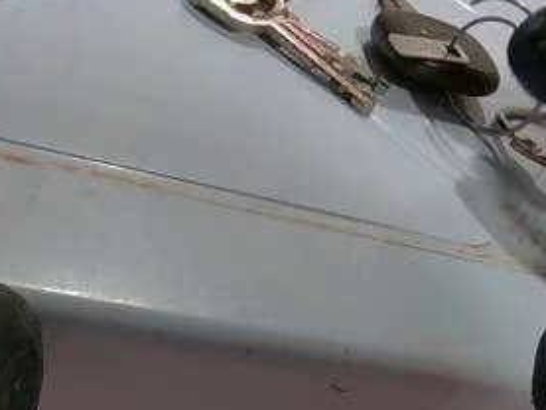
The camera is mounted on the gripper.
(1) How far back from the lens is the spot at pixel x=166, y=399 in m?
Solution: approximately 0.121 m
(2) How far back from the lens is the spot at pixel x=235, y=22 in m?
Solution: approximately 0.197 m
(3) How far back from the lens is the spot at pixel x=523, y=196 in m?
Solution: approximately 0.189 m
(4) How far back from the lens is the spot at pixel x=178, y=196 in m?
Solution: approximately 0.139 m
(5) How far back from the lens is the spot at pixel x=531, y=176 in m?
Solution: approximately 0.197 m
